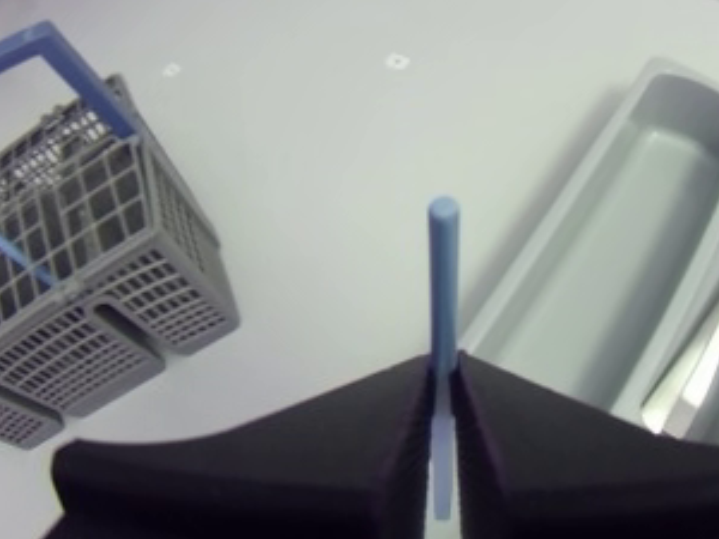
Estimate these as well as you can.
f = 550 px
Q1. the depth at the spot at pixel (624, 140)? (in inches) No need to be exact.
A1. 12

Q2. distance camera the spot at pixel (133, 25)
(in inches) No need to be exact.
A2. 23

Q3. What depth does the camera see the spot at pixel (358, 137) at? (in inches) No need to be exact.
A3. 16

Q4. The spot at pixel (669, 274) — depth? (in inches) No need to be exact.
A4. 12

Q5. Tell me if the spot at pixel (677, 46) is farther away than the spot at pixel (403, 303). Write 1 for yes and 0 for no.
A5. 1

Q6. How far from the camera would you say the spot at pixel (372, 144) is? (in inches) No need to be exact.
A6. 16

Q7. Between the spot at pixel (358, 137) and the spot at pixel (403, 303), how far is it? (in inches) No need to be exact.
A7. 6

